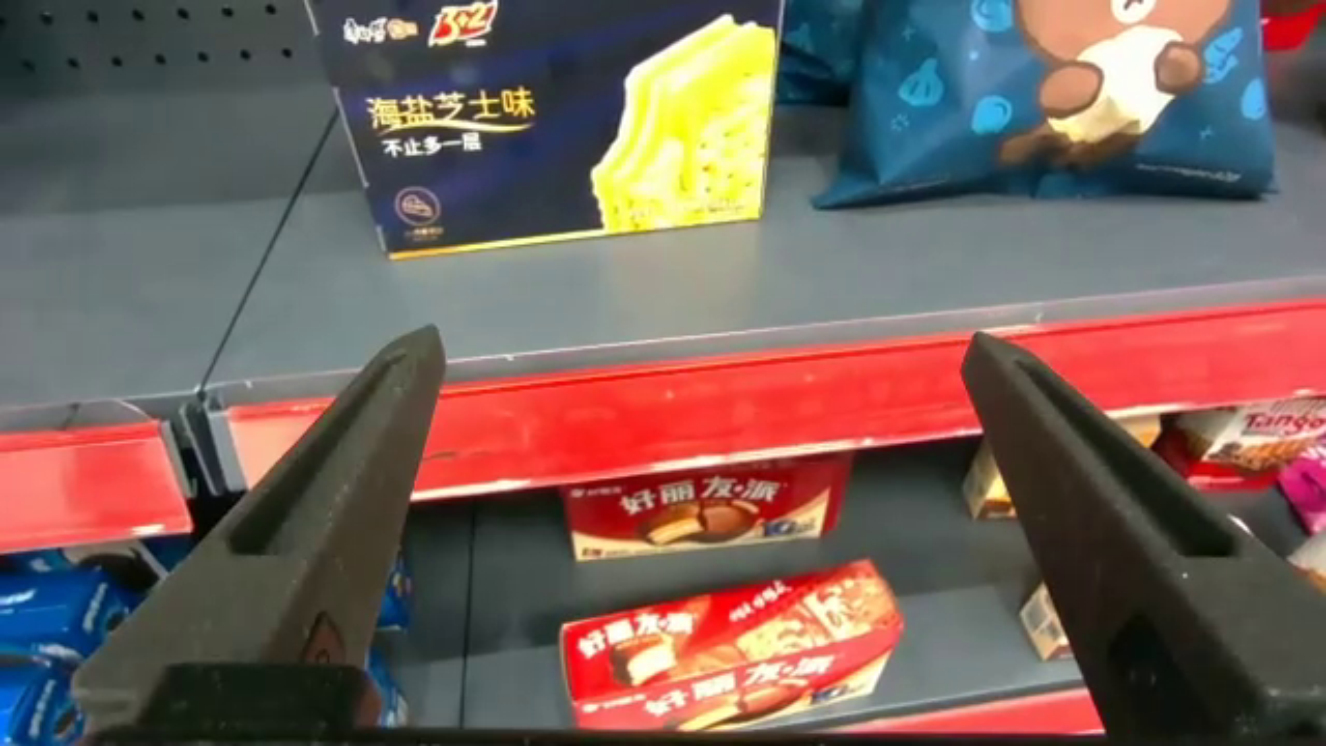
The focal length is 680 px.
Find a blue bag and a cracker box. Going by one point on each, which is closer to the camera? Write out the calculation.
Blue bag: pixel (1028, 96), depth ≈ 26.4 cm
Cracker box: pixel (715, 662), depth ≈ 46.3 cm
Comparison: 26.4 < 46.3
Closer to the camera: blue bag
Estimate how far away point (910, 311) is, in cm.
25.0
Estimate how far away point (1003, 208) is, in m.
0.309
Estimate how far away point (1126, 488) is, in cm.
8.9
